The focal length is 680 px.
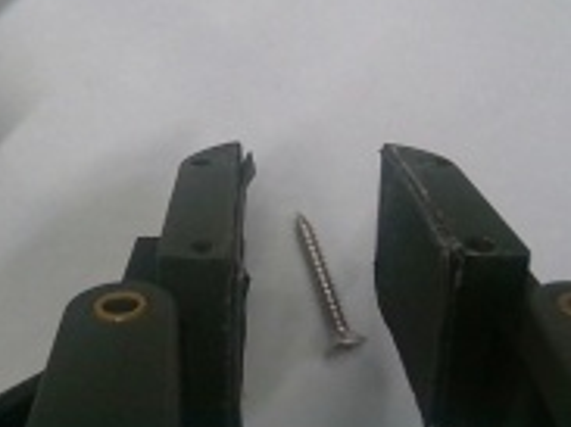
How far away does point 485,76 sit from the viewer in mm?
144

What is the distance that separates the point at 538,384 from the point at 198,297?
1.39 inches

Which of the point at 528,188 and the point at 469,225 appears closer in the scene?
the point at 469,225

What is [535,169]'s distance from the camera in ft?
0.459

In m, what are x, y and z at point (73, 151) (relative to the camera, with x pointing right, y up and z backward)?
(-0.037, 0.011, -0.114)

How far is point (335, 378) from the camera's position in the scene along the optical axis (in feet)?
0.375

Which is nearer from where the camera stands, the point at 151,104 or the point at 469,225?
the point at 469,225

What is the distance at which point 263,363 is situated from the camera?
0.366ft

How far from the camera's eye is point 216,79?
126 millimetres

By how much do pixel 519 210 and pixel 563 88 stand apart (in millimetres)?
33

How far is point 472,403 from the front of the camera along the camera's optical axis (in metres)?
0.079

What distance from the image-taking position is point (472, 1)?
0.492 feet

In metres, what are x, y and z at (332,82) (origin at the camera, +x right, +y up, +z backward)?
(0.009, 0.026, -0.133)

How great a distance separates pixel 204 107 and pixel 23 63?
0.108 feet

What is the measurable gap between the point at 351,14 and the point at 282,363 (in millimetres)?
73

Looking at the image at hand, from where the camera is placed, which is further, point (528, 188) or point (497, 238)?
point (528, 188)

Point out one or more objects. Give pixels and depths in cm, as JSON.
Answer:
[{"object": "screw", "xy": [326, 282], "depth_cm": 11.7}]

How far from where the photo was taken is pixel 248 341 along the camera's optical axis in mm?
112
